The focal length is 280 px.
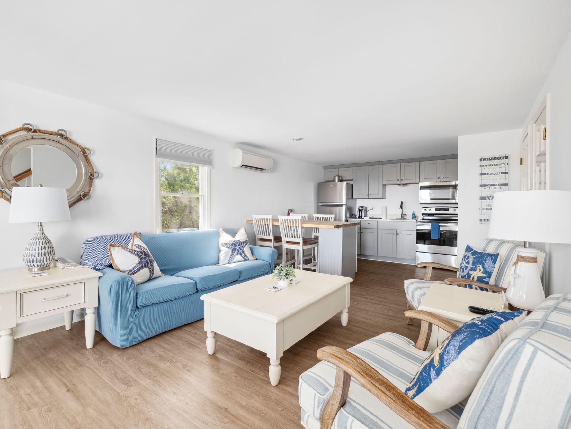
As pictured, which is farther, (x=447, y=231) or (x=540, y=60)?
(x=447, y=231)

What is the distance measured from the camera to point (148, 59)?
2119 millimetres

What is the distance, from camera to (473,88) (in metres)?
2.62

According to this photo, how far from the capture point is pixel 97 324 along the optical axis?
2.62 metres

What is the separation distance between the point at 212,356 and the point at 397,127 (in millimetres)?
3566

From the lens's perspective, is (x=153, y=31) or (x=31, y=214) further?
(x=31, y=214)

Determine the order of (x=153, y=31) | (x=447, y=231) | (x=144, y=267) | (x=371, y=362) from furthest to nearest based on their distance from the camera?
1. (x=447, y=231)
2. (x=144, y=267)
3. (x=153, y=31)
4. (x=371, y=362)

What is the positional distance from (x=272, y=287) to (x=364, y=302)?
1.60 m

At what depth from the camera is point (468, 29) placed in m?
1.75

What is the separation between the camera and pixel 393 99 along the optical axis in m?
2.91

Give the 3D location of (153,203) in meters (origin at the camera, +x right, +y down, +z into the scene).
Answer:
(-1.70, -0.14, 3.65)

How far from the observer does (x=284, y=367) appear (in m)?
2.13

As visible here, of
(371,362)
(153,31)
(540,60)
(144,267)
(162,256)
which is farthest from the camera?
(162,256)

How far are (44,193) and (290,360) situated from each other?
2.38 metres

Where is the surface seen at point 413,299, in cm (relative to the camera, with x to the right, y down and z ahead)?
(116, 76, 256)

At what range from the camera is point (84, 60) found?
7.04 feet

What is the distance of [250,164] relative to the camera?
16.0 feet

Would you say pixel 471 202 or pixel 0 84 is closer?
pixel 0 84

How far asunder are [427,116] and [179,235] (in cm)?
339

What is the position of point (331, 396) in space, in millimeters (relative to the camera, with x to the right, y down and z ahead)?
(188, 737, 1148)

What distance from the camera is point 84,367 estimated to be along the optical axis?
2129 millimetres

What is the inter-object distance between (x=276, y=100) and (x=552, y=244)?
2630 mm

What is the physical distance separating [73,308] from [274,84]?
2514mm
